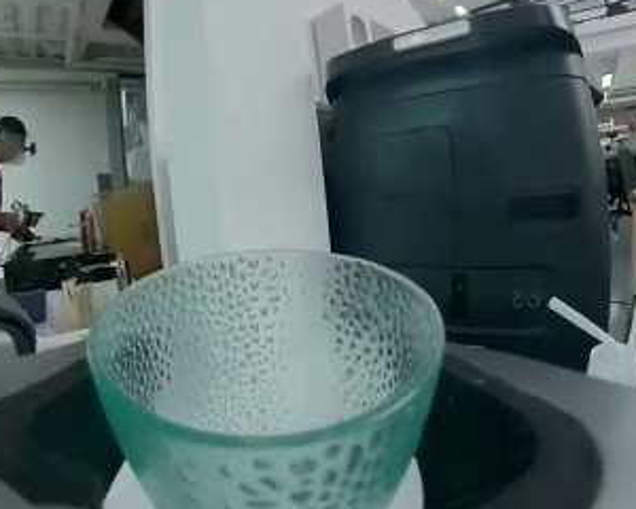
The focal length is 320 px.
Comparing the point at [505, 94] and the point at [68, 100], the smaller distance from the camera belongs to the point at [505, 94].
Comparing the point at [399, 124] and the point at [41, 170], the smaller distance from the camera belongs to the point at [399, 124].
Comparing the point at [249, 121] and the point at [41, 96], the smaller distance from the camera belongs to the point at [249, 121].
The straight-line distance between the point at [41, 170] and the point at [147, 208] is 8.7 ft.
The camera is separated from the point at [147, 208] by 4.5 ft.
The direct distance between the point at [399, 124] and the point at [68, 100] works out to 12.9 ft.
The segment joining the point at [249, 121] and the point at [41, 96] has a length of 12.7 ft.
